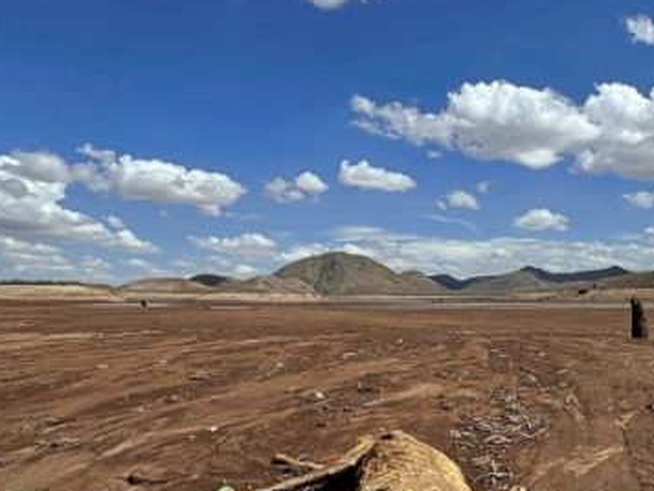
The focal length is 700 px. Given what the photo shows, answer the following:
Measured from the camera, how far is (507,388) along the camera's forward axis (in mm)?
15899

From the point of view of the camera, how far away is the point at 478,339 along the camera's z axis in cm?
3088

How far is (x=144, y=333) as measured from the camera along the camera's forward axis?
36.2 m

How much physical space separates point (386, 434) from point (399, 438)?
0.27 m

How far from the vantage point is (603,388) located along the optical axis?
15546 mm

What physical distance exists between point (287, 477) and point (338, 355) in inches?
577

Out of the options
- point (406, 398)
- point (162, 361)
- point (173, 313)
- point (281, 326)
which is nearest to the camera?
point (406, 398)

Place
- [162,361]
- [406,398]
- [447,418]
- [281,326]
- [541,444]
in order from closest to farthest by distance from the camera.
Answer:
[541,444] < [447,418] < [406,398] < [162,361] < [281,326]

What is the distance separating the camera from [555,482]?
8.50 m

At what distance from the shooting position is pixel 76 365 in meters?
22.2

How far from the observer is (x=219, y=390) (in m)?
16.7

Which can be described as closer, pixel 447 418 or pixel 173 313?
pixel 447 418

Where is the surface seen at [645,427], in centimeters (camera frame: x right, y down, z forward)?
(553, 317, 1142)

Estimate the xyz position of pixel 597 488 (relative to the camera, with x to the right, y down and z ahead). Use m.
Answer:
(3.36, 3.02, 8.19)

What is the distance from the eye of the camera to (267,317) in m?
57.4

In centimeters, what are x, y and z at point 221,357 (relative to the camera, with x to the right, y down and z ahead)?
(-349, 381, 2401)

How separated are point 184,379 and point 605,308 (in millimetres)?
62425

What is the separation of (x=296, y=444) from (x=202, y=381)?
756 centimetres

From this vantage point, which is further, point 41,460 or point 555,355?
point 555,355

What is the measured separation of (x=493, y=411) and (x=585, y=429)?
7.02 ft

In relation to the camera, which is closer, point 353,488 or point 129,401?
point 353,488

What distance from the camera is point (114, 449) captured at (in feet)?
36.4

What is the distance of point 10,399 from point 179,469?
7.87 metres
